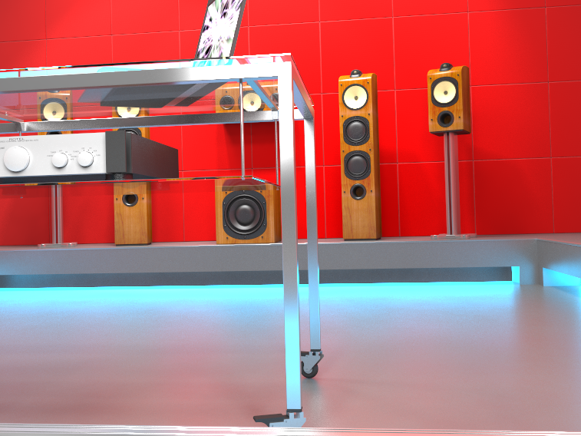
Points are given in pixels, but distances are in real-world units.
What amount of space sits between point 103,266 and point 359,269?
1.52m

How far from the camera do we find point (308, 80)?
15.4ft

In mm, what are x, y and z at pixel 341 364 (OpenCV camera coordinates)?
(137, 399, 1863)

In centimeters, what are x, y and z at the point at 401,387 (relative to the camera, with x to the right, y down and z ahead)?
(26, 40, 161)

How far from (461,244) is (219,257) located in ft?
4.50

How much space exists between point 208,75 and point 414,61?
3.65 meters

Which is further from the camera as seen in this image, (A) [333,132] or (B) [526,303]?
(A) [333,132]

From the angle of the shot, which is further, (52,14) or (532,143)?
(52,14)

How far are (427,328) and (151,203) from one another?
2861 mm

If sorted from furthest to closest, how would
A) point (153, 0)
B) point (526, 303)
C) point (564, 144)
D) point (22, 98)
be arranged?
1. point (153, 0)
2. point (564, 144)
3. point (526, 303)
4. point (22, 98)

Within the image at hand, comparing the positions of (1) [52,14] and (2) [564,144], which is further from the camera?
(1) [52,14]

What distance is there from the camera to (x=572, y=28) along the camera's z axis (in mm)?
4506

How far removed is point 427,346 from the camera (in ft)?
6.87

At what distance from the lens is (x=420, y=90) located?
4610 millimetres

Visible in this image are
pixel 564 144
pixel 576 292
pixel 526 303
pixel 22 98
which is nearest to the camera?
pixel 22 98

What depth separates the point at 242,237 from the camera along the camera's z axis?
4.13 m

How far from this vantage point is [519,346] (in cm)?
206

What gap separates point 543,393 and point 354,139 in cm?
275

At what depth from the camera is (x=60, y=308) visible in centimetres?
323

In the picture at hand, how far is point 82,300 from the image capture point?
3.53 meters

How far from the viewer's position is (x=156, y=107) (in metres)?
1.68

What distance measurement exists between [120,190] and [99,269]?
2640 mm

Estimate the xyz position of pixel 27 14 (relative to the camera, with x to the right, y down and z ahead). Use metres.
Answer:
(-1.93, -1.49, 4.91)
